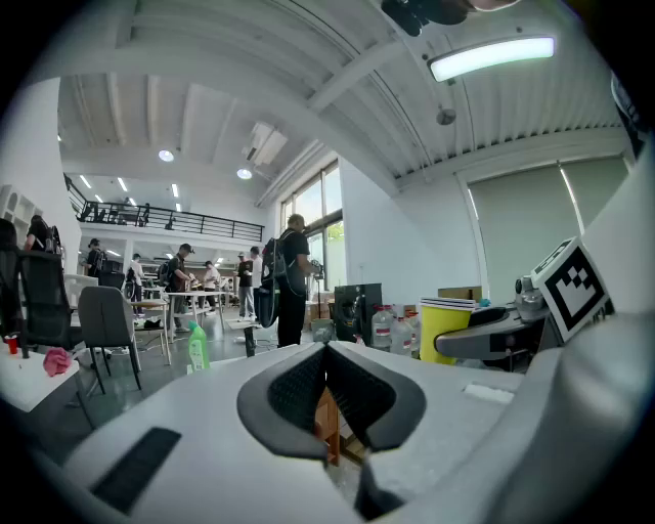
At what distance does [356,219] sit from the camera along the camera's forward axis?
3112mm

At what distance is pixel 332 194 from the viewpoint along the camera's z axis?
13.568ft

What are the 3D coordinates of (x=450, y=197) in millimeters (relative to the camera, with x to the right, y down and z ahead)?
(1860, -999, 1871)

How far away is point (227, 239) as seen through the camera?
17.585 feet

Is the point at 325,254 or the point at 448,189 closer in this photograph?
the point at 448,189

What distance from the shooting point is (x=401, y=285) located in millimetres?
2420

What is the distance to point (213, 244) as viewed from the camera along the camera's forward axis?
16.422 ft

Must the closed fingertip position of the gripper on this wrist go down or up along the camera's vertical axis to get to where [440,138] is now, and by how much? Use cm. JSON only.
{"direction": "up", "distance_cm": 172.1}

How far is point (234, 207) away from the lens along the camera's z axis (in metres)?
5.661

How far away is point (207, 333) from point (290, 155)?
5725 millimetres

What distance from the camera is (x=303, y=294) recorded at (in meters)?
1.578

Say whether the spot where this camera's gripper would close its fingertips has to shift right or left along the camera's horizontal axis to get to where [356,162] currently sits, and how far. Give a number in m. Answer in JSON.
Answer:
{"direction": "right", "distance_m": 0.356}

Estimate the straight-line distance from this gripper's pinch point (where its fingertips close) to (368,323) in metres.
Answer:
2.131

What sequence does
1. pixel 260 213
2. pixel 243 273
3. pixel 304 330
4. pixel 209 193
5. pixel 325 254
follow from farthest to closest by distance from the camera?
1. pixel 260 213
2. pixel 209 193
3. pixel 325 254
4. pixel 243 273
5. pixel 304 330

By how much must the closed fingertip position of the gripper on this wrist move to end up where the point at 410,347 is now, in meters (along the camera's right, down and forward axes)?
(0.980, 0.960, 1.466)

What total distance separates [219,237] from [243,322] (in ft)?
12.337

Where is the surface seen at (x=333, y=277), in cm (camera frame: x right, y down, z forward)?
(13.3, 39.8, 400.9)

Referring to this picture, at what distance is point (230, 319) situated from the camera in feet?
11.119

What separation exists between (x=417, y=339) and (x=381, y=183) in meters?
2.326

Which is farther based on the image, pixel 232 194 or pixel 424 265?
pixel 232 194

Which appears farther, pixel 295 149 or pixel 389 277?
pixel 295 149

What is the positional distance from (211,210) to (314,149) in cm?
448.9

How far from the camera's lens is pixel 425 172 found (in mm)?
1993

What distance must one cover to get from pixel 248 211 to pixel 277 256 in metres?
5.845

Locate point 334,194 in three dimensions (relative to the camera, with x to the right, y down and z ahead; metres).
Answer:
(0.170, -1.891, 4.082)

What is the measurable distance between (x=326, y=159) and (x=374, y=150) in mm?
2818

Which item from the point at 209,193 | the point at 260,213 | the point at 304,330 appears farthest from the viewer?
the point at 260,213
